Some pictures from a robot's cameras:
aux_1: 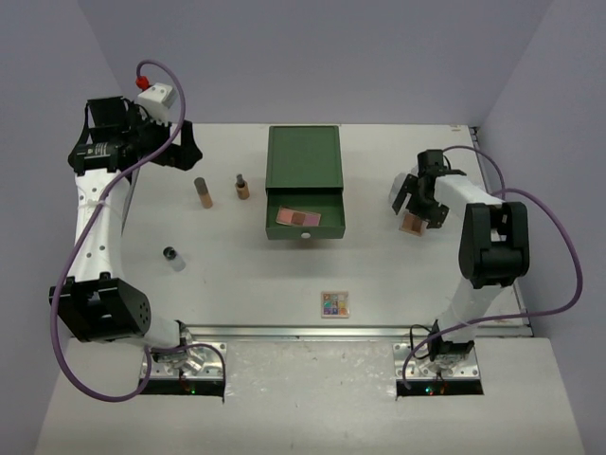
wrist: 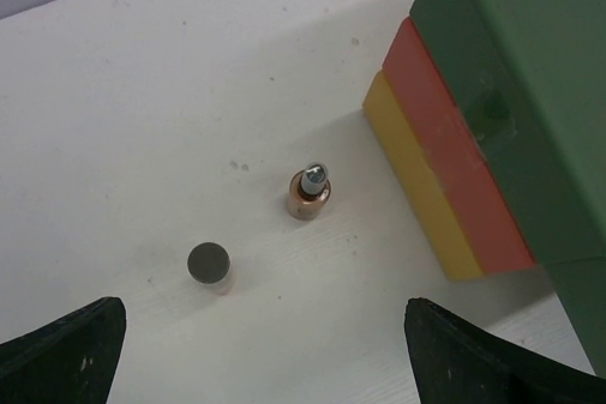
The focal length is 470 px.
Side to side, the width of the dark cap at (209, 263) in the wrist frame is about 3.0cm.
